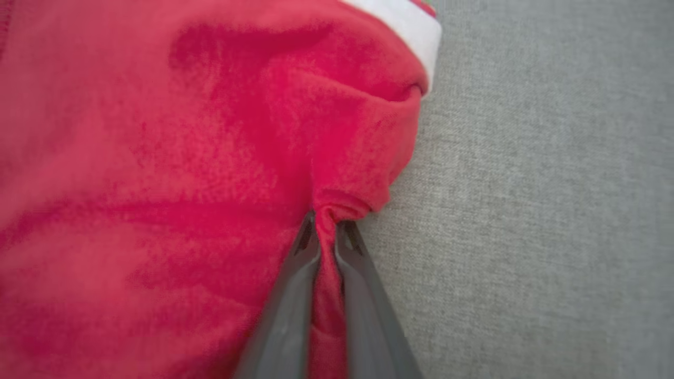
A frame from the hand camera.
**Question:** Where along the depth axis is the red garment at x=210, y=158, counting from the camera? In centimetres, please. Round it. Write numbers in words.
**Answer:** nine centimetres

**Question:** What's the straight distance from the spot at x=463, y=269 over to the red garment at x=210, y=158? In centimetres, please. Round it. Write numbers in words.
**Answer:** ten centimetres

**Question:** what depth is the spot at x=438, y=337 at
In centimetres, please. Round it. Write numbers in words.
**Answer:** eight centimetres

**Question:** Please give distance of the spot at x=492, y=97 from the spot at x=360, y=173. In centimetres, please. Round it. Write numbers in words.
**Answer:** seven centimetres

